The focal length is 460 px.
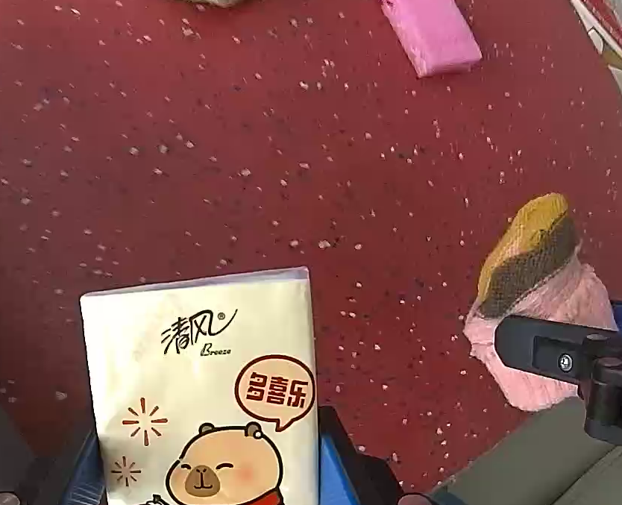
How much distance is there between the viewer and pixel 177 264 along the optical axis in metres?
0.188

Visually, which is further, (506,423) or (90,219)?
(506,423)

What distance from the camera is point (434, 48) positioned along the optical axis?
240 millimetres

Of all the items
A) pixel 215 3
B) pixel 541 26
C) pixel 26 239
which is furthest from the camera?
pixel 541 26

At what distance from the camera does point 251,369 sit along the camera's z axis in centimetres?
9.0

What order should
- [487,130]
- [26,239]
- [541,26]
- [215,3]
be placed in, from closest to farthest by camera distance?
[26,239] < [215,3] < [487,130] < [541,26]

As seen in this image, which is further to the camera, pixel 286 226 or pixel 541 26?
pixel 541 26

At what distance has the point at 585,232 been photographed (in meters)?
0.288

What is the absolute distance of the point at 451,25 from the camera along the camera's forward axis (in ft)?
0.797

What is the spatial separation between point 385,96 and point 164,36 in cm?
11.9

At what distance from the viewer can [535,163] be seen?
0.277m

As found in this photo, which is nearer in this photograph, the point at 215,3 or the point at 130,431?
the point at 130,431

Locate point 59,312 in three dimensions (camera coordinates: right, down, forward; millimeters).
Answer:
(-103, 24, 168)

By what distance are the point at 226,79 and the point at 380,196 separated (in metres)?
0.094

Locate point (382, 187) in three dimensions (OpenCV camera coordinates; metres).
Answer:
(0.036, -0.033, 0.229)

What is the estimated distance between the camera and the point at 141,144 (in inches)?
7.52

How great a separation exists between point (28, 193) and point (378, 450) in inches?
7.90

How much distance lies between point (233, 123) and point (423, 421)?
0.172m

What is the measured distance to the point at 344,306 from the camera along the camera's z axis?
0.211 m

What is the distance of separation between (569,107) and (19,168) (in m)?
0.369

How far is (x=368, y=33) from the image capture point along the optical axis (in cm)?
24.5

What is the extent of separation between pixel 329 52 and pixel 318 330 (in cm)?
14.5

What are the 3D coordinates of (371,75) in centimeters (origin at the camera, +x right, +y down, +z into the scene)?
(3.6, -9.6, 24.0)
